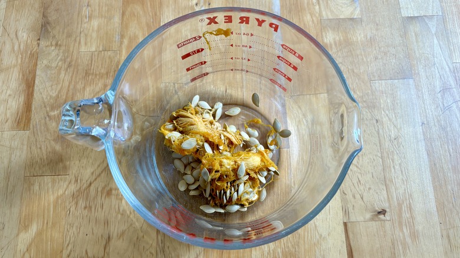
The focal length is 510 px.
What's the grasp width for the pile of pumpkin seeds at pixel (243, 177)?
Roughly 11.0 centimeters.

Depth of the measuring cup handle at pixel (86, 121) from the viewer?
Roughly 41.9 centimeters.

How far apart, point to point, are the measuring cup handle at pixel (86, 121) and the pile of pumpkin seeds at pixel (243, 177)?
Roughly 15.0 centimeters.

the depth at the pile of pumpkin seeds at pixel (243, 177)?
Roughly 47.2 centimeters.

